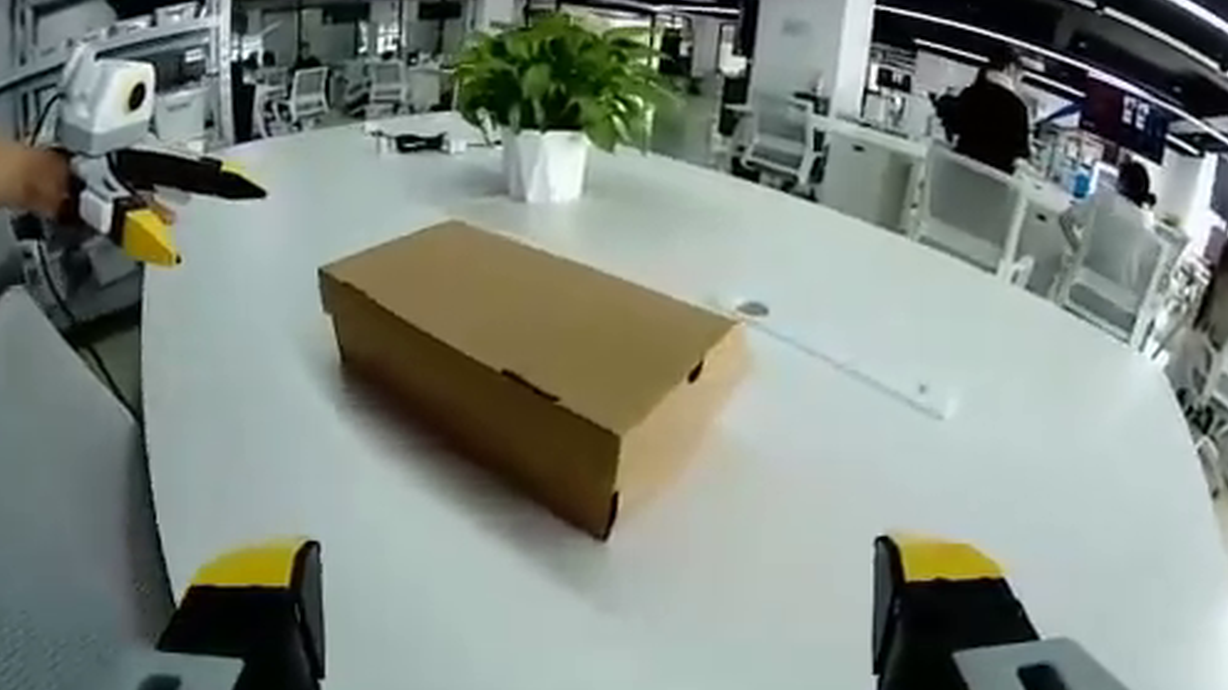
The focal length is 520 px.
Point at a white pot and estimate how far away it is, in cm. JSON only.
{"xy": [547, 167], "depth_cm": 83.0}
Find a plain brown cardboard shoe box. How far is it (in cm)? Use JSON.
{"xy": [532, 361], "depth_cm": 29.9}
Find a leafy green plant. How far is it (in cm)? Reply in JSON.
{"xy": [556, 75], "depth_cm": 75.0}
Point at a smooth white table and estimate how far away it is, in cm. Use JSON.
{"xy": [792, 549], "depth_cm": 29.2}
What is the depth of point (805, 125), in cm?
305.3
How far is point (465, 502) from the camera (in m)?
0.31
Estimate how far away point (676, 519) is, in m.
0.31
